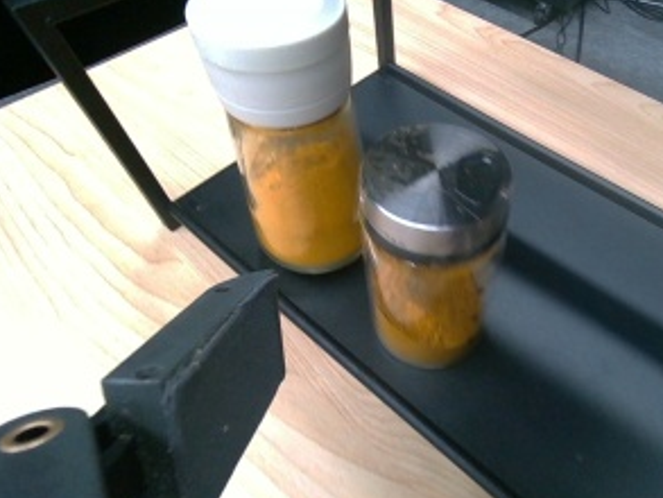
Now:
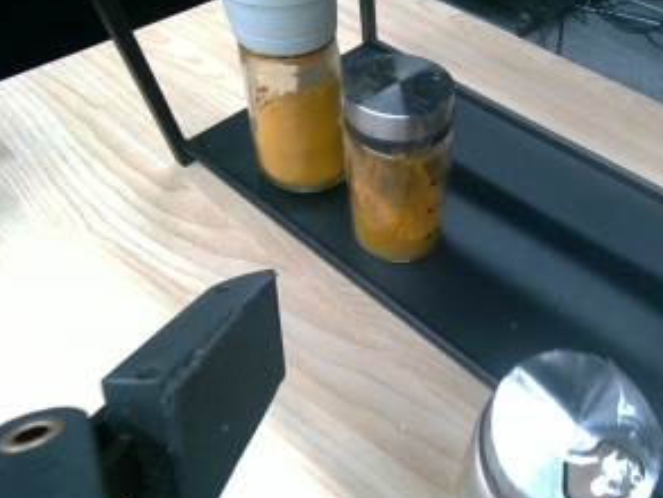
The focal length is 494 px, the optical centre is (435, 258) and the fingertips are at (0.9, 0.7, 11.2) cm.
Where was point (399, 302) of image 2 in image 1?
[430, 423]
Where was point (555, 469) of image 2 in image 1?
out of view
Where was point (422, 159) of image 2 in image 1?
[467, 269]
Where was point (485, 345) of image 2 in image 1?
[540, 483]
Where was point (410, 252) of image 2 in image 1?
[446, 357]
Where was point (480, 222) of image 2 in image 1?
[529, 307]
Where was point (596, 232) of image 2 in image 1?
out of view
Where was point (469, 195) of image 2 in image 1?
[515, 268]
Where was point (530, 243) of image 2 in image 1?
[591, 335]
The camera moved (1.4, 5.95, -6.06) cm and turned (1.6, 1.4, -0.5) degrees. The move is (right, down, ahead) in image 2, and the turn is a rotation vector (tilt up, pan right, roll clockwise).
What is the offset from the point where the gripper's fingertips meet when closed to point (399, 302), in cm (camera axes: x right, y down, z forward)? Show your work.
Match in image 1: (430, 423)
Lens distortion: small
Corrected for the turn = (430, 423) rotated by (-1.6, -1.4, 0.5) degrees = (416, 438)
Parallax in y = 438 - 302 = 136 px
Pixels from centre = 438 - 258 = 180 px
Depth = (focal length * move down - pixels from centre * move ahead) / parallax = (494 * 5.95 - 180 * (-6.06)) / 136 = (2939.3 - (-1090.8)) / 136 = 4030.1 / 136 = 29.6 cm
Right of the camera = (x - centre x) * depth / focal length = (399 - 435) * 29.6 / 494 = -2.2 cm
Down from the camera = (y - centre y) * depth / focal length = (302 - 258) * 29.6 / 494 = 2.6 cm
Offset = (right, down, depth) - fingertips = (-2.2, 2.6, 29.6) - (0.9, 0.7, 11.2) = (-3.1, 1.9, 18.4) cm
Between the fingers? no
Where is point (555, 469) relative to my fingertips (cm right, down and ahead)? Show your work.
Match in image 1: out of view, so can't triangulate
Depth ~ 14.5 cm
Right of the camera = (x - centre x) * depth / focal length = (555 - 435) * 14.5 / 494 = 3.5 cm
Down from the camera = (y - centre y) * depth / focal length = (469 - 258) * 14.5 / 494 = 6.2 cm
Offset = (right, down, depth) - fingertips = (3.5, 6.2, 14.5) - (0.9, 0.7, 11.2) = (2.6, 5.5, 3.3) cm
Between the fingers? no
